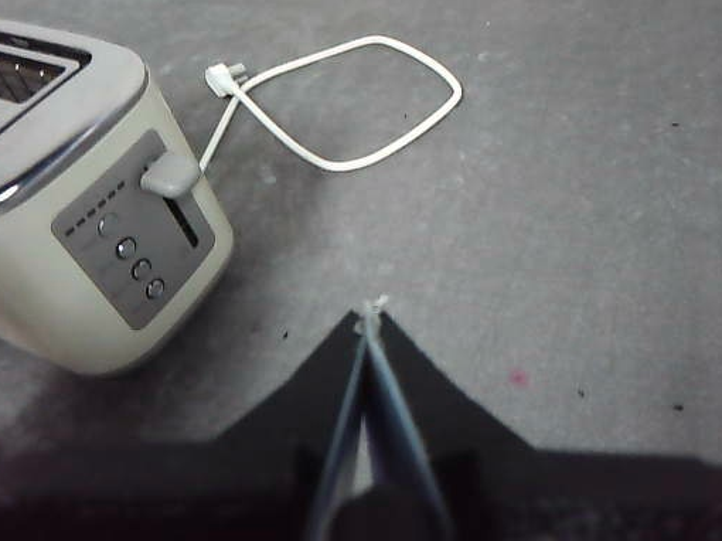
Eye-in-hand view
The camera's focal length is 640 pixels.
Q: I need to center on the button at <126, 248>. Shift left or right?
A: I'm going with left.
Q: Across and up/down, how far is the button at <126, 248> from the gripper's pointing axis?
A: Move the gripper 15.0 cm left and 9.4 cm down.
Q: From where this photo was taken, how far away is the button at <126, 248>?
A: I'd estimate 38.3 cm.
